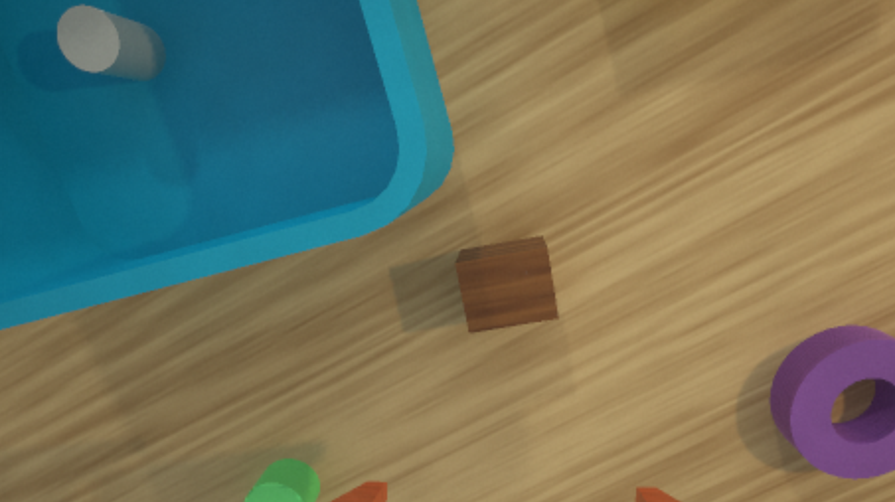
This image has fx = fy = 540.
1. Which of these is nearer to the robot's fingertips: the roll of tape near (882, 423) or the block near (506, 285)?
The block
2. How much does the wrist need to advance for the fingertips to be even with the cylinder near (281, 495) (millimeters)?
83 mm
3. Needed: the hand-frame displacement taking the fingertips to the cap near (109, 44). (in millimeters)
145 mm left / 130 mm up / 70 mm forward
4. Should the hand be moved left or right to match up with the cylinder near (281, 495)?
Left
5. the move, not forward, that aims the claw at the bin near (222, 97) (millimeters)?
121 mm left / 115 mm up
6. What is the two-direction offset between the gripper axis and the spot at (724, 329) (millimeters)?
98 mm right / 13 mm up
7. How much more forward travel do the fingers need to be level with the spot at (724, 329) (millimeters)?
108 mm
